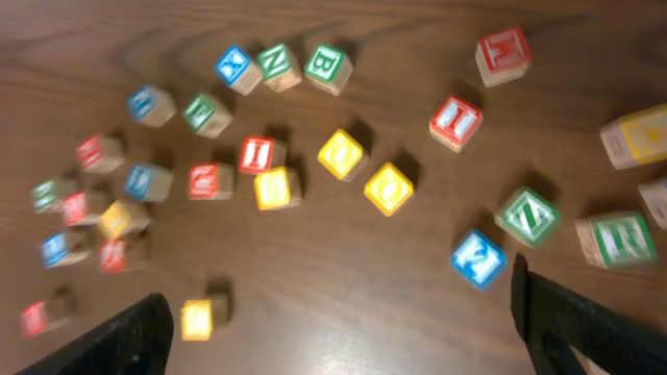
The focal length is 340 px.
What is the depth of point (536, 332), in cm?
8.1
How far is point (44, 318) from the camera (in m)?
0.379
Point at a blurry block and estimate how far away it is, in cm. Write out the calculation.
Position in the image: (123, 218)
Edge pixels: (113, 203), (131, 232)
Size in pixels = √((131 - 113)² + (232 - 203)²) = 34 px
Real size ≈ 3.6 cm
Distance from the camera = focal length × real size / size in pixels = 340 × 3.6 / 34 = 36.0 cm
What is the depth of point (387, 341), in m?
0.292
